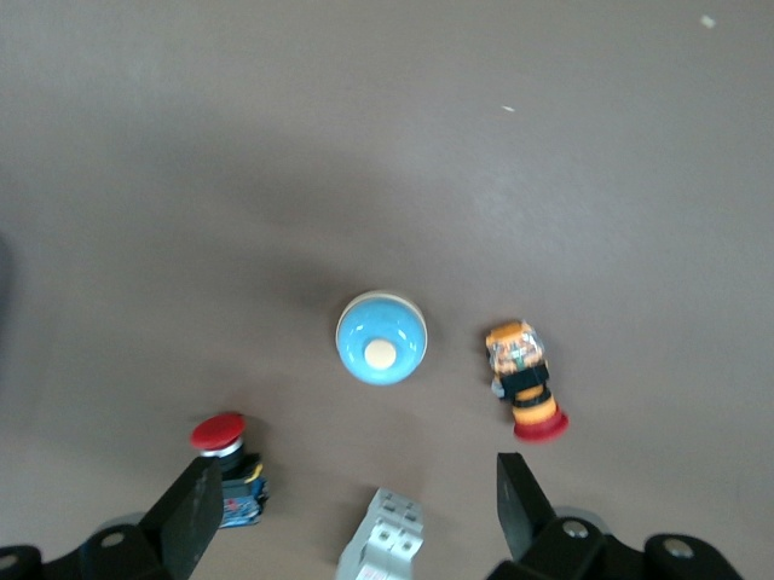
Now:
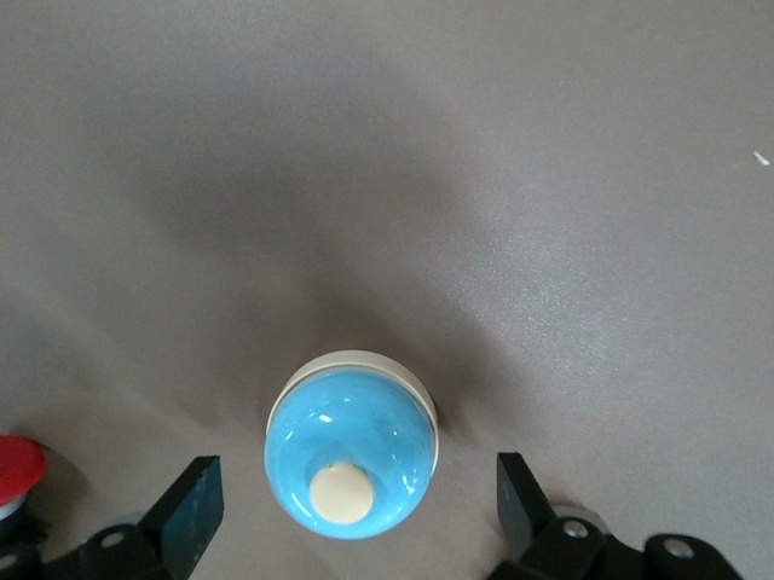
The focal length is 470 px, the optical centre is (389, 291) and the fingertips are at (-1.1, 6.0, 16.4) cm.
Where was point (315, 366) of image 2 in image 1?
[354, 302]
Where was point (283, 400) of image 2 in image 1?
[342, 323]
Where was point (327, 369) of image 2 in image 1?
[361, 301]
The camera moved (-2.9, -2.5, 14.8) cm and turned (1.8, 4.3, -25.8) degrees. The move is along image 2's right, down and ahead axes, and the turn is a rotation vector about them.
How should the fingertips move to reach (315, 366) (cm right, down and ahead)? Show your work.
Same point in image 1: (354, 302)
Lens distortion: small
With the camera's turn undone = (354, 302) rotated by (-1.8, -4.3, 25.8) degrees = (315, 292)
Parallax in y = 292 - 366 = -74 px
Pixels from centre = 292 - 291 = 1 px
Depth = (focal length × move down - pixels from centre × move ahead) / parallax = (470 × (-2.5) - 1 × 14.8) / (-74) = (-1175 - 14.8) / (-74) = -1189.8 / (-74) = 16.1 cm
Right of the camera = (x - centre x) × depth / focal length = (315 - 389) × 16.1 / 470 = -2.5 cm
Down from the camera = (y - centre y) × depth / focal length = (366 - 291) × 16.1 / 470 = 2.6 cm
Offset = (right, down, depth) - fingertips = (-2.5, 2.6, 16.1) - (-1.1, 6.0, 16.4) = (-1.4, -3.4, -0.3) cm
Between the fingers? no
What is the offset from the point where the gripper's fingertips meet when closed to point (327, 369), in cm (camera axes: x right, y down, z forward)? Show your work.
Same point in image 1: (361, 301)
Lens distortion: small
With the camera's turn undone = (361, 301) rotated by (-1.8, -4.3, 25.8) degrees = (322, 294)
Parallax in y = 294 - 369 = -75 px
Pixels from centre = 294 - 291 = 3 px
Depth = (focal length × move down - pixels from centre × move ahead) / parallax = (470 × (-2.5) - 3 × 14.8) / (-75) = (-1175 - 44.4) / (-75) = -1219.4 / (-75) = 16.3 cm
Right of the camera = (x - centre x) × depth / focal length = (327 - 389) × 16.3 / 470 = -2.2 cm
Down from the camera = (y - centre y) × depth / focal length = (369 - 291) × 16.3 / 470 = 2.7 cm
Offset = (right, down, depth) - fingertips = (-2.2, 2.7, 16.3) - (-1.1, 6.0, 16.4) = (-1.1, -3.3, -0.1) cm
Between the fingers? no
